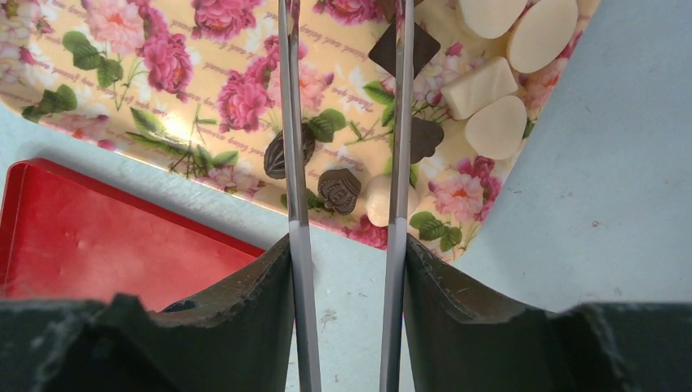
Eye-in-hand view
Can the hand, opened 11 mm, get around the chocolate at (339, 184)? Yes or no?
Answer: No.
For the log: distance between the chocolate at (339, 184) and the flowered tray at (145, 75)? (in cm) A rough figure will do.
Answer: 13 cm.
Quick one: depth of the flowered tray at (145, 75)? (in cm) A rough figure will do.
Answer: 20 cm.
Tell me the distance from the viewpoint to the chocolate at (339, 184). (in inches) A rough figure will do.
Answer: 8 in.
